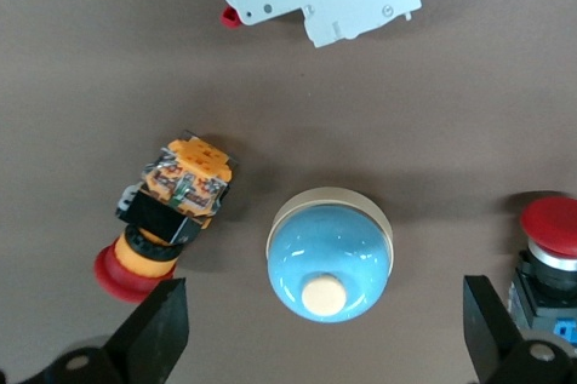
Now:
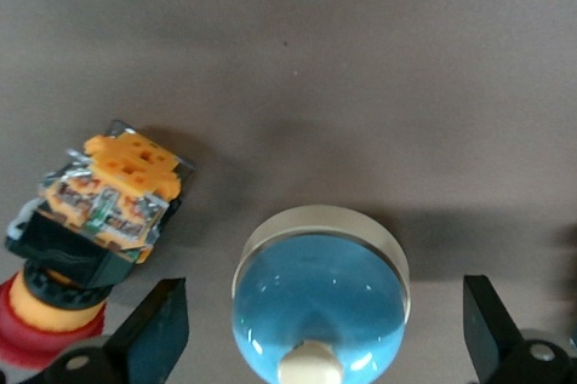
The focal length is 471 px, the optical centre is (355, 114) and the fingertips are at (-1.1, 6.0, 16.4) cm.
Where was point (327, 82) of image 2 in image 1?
[331, 100]
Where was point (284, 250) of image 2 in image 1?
[303, 216]
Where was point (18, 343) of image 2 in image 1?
[124, 284]
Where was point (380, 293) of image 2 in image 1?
[371, 245]
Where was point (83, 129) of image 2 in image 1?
[161, 136]
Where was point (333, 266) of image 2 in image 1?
[338, 227]
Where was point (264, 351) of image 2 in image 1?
[291, 284]
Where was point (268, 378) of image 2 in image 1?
[294, 305]
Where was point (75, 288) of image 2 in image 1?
[161, 246]
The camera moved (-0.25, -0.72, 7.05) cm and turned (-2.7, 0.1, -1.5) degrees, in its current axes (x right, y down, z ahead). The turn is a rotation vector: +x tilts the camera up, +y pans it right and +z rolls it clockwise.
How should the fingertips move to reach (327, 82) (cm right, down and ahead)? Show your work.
Same point in image 1: (331, 100)
Lens distortion: small
With the camera's turn undone = (331, 100) rotated by (2.7, -0.1, 1.5) degrees = (331, 77)
Parallax in y = 77 - 82 = -5 px, too small to triangulate
Estimated depth ≈ 14.9 cm
Right of the camera = (x - centre x) * depth / focal length = (327 - 355) * 14.9 / 471 = -0.9 cm
Down from the camera = (y - centre y) * depth / focal length = (82 - 114) * 14.9 / 471 = -1.0 cm
From the fingertips = (right, down, depth) - fingertips = (-0.9, -1.0, 14.9) - (-1.1, 6.0, 16.4) = (0.2, -7.0, -1.5) cm
Between the fingers? no
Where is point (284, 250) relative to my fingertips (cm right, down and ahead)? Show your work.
Same point in image 1: (303, 216)
Lens distortion: small
With the camera's turn undone = (303, 216) rotated by (2.7, -0.1, 1.5) degrees = (300, 192)
Parallax in y = 192 - 250 = -58 px
Pixels from centre = 192 - 114 = 78 px
Depth = (focal length * move down - pixels from centre * move ahead) / parallax = (471 * (-0.72) - 78 * 7.05) / (-58) = (-339.12 - 549.9) / (-58) = -889.02 / (-58) = 15.3 cm
Right of the camera = (x - centre x) * depth / focal length = (284 - 355) * 15.3 / 471 = -2.3 cm
Down from the camera = (y - centre y) * depth / focal length = (250 - 114) * 15.3 / 471 = 4.4 cm
From the fingertips = (right, down, depth) - fingertips = (-2.3, 4.4, 15.3) - (-1.1, 6.0, 16.4) = (-1.2, -1.6, -1.1) cm
Between the fingers? maybe
